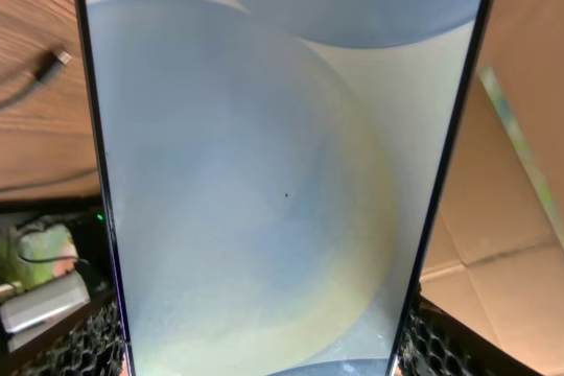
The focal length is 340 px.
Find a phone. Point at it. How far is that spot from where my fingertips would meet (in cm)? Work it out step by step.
Where the fingertips would meet: pixel (265, 308), depth ≈ 9.5 cm
Phone: pixel (278, 104), depth ≈ 6.9 cm
Ahead = object depth − fingertip depth = 6.9 − 9.5 = -2.6 cm
Right of the fingertips ≈ 0.3 cm
Down from the fingertips ≈ -5.1 cm
Distance = √(ahead² + right² + down²) = √((-2.6)² + 0.3² + (-5.1)²) = 5.7 cm
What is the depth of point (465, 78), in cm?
6.8
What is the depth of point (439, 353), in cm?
7.3
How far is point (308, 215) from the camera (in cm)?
7.8
